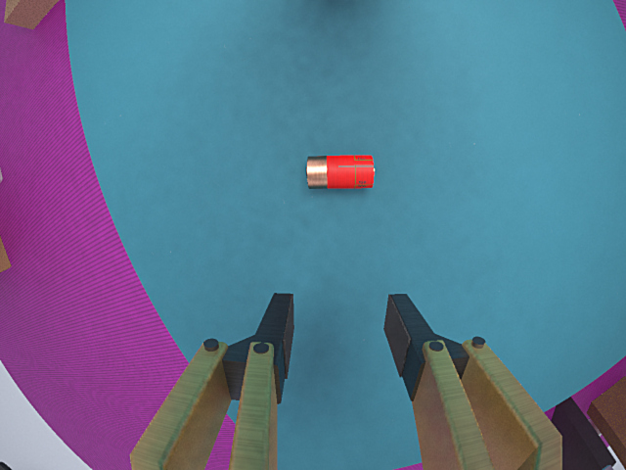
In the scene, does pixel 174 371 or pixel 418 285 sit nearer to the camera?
pixel 418 285

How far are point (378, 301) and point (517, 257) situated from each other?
6.11 inches

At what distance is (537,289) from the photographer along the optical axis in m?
0.25

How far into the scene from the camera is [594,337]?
261mm

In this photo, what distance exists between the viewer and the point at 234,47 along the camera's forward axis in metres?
0.20

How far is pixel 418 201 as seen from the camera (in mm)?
233

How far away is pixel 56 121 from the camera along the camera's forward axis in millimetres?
928

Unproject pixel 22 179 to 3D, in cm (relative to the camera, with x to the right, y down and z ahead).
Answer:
(-172.4, -32.7, 102.9)

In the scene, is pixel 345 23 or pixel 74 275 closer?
pixel 345 23

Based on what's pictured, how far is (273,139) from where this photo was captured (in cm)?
22.7

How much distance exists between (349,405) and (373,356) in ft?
0.28

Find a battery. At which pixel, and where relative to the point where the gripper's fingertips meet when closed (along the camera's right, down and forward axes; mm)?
(339,171), offset (8, -79, 90)

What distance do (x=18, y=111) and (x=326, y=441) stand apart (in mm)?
2131

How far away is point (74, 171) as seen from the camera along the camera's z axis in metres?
0.99

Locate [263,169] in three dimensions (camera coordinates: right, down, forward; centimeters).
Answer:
(-4.2, -5.5, 23.5)

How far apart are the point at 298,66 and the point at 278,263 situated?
17.5 cm

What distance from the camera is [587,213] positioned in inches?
8.57

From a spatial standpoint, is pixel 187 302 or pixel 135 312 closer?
pixel 187 302
